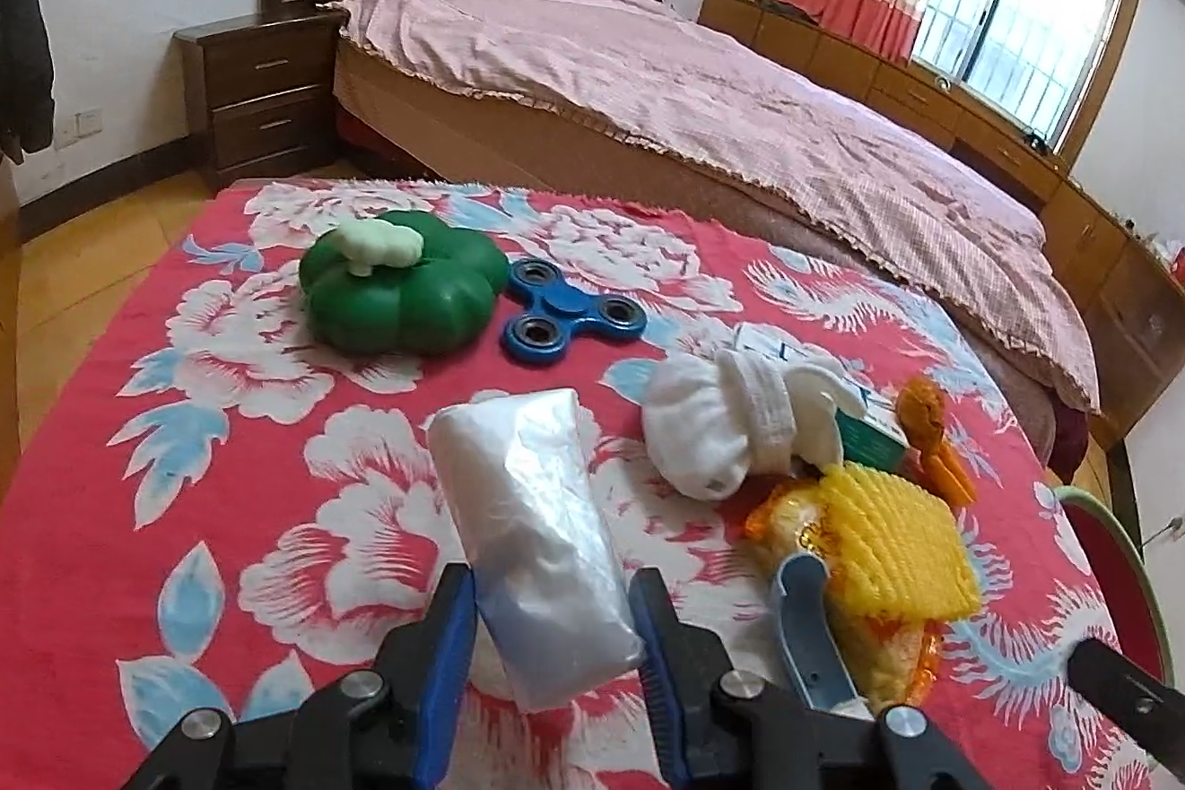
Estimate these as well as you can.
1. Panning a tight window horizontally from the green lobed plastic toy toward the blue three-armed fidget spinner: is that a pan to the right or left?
right
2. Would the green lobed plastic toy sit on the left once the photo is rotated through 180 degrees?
no
